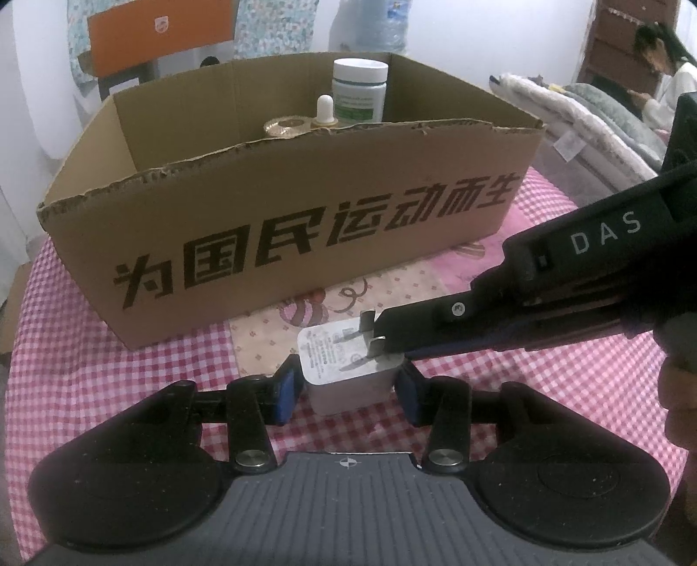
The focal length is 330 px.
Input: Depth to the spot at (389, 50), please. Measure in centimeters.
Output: 125.1 centimeters
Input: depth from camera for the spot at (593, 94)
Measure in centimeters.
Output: 52.9 centimeters
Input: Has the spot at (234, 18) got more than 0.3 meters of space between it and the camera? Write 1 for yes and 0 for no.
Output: 1
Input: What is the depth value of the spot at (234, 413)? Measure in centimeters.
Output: 8.0 centimeters
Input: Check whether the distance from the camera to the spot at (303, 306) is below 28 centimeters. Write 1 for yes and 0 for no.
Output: 1
